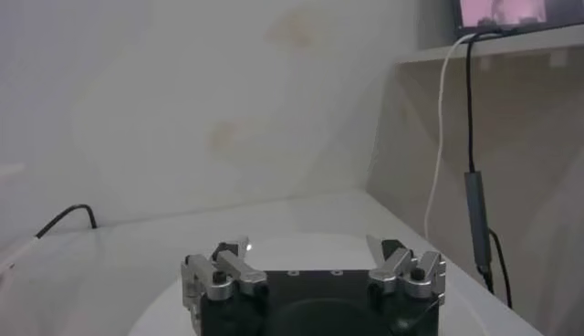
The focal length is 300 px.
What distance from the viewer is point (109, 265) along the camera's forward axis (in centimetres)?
43.2

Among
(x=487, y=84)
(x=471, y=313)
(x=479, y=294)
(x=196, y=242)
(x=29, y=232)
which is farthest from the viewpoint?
(x=487, y=84)

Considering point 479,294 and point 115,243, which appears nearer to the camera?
point 479,294

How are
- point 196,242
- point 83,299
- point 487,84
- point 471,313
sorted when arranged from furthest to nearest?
point 487,84 > point 196,242 > point 83,299 > point 471,313

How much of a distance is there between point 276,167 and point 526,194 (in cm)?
63.3

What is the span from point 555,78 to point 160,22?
0.825 m

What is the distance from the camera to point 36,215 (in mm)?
533

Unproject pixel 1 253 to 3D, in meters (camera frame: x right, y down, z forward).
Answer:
(-0.482, 0.131, 0.491)

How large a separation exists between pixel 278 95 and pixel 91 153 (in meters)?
0.349

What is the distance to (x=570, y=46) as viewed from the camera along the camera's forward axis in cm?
27.9

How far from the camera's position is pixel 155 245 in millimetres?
473

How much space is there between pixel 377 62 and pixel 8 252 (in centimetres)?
73.0

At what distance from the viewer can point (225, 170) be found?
0.579 m

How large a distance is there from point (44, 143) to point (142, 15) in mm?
275

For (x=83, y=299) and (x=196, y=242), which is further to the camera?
(x=196, y=242)

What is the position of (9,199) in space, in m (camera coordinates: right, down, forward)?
(-0.497, 0.045, 0.520)

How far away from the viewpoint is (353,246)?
1.299ft

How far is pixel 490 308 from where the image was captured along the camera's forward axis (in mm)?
306

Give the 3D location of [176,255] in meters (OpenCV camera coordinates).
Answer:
(-0.174, 0.120, 0.443)

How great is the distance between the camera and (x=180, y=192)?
57.1 centimetres

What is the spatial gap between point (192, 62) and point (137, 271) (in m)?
0.348

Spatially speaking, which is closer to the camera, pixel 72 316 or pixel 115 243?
pixel 72 316

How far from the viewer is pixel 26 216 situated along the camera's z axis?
1.741 ft
